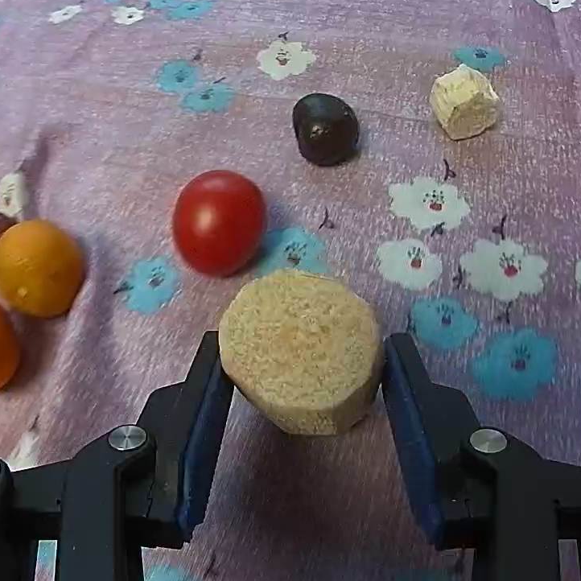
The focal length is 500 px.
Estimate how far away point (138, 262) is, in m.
0.16
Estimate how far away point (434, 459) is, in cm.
7.3
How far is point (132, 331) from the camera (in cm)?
14.7
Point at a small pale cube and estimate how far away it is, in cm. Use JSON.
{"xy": [464, 100], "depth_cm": 16.8}
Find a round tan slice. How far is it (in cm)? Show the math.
Position in the image: (298, 339)
Edges: (258, 408), (349, 290)
Apparent size = √((349 - 258)² + (408 - 290)²) = 149 px
Physical size ≈ 3.2 cm
Depth = focal length · physical size / apparent size = 500 · 3.2 / 149 = 10.7 cm
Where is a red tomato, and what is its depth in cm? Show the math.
Position in the image: (218, 216)
Edges: (218, 170), (218, 276)
Apparent size = 276 - 170 = 106 px
Physical size ≈ 3.2 cm
Depth = focal length · physical size / apparent size = 500 · 3.2 / 106 = 15.1 cm
